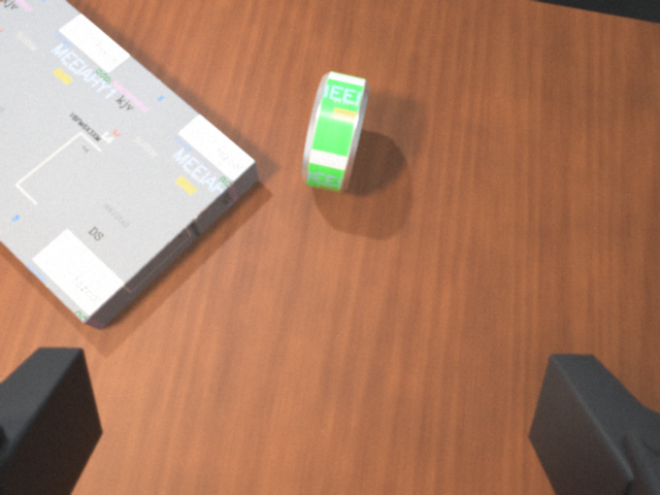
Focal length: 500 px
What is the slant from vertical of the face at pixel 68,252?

90°

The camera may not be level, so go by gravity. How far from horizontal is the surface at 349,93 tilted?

11°

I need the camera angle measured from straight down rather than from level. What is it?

18°

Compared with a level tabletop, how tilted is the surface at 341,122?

20°

